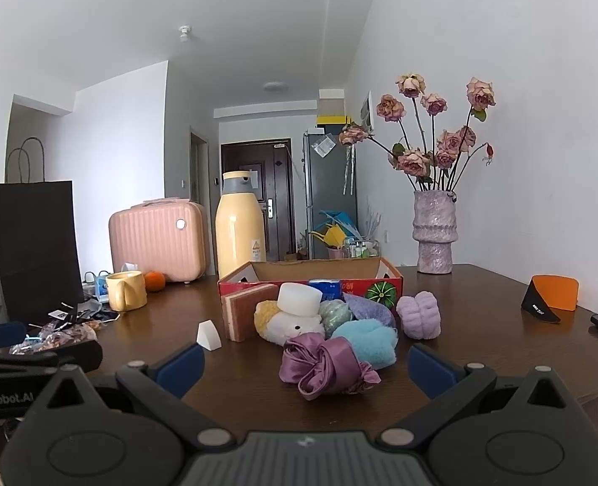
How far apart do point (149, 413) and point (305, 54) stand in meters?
3.569

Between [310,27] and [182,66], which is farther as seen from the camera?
[182,66]

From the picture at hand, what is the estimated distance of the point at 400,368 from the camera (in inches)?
13.26

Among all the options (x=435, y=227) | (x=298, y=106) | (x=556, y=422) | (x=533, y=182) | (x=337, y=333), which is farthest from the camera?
(x=298, y=106)

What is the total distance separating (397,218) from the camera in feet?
6.301

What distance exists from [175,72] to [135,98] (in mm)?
551

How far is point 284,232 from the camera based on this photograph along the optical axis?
508.0cm

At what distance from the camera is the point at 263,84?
3.801 metres

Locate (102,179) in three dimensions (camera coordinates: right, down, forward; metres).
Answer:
(-2.126, -0.734, 2.870)

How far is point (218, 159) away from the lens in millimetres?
4846

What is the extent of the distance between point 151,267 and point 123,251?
10.5 centimetres

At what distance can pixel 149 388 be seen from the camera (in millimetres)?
70

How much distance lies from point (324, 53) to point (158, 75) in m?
1.752

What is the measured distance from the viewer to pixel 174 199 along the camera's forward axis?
91.2 centimetres

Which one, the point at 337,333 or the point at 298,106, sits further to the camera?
the point at 298,106

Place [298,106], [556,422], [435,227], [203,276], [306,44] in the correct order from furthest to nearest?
[298,106], [306,44], [203,276], [435,227], [556,422]

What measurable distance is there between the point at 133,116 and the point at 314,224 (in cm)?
233.8

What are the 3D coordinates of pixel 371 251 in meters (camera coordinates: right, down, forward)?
(0.548, 0.063, 2.346)

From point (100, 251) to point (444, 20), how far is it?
11.663ft

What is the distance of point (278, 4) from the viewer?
78.55 inches

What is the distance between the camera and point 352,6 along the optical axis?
75.54 inches

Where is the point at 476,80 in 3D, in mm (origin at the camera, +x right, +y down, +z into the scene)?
(422, -406, 595)

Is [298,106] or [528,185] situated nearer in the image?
[528,185]
